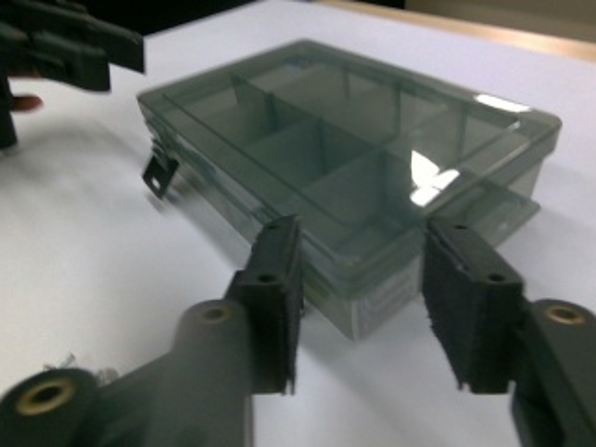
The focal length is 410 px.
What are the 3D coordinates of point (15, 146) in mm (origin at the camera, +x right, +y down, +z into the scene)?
(-224, -62, 337)

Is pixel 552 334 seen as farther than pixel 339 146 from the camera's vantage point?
No

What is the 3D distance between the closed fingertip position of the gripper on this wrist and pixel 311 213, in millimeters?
37

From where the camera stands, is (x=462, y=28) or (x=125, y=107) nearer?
(x=125, y=107)

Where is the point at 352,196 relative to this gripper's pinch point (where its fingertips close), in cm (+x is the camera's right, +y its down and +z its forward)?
(0.4, -1.6, 4.0)

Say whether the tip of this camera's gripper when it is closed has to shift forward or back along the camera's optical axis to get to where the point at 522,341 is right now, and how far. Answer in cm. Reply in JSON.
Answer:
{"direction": "back", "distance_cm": 4.6}

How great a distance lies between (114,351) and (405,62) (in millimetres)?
322

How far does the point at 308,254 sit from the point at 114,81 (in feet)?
1.221

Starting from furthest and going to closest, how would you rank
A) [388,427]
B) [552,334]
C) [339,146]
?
[339,146], [388,427], [552,334]

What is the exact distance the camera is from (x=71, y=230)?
0.241m

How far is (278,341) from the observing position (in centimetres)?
7.2

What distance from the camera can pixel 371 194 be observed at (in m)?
0.151

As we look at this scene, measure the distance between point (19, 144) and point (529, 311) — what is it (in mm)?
386

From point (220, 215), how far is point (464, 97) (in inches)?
5.76

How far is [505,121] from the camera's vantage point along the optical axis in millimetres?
191

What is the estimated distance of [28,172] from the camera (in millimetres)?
301

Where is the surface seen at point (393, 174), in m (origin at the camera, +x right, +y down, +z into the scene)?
(0.040, -0.020, 0.164)

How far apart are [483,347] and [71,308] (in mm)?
187

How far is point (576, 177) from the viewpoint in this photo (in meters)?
0.210

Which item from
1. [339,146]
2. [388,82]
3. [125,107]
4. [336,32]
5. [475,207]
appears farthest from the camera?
[336,32]

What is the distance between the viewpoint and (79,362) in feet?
0.564

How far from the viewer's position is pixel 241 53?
0.436m

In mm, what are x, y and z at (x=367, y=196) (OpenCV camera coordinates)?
(26, -10, 150)

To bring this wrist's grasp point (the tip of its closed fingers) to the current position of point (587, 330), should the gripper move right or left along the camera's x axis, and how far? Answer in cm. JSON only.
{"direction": "right", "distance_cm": 2.7}

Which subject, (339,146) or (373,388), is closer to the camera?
(373,388)

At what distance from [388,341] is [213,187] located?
108 mm

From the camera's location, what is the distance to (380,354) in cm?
15.2
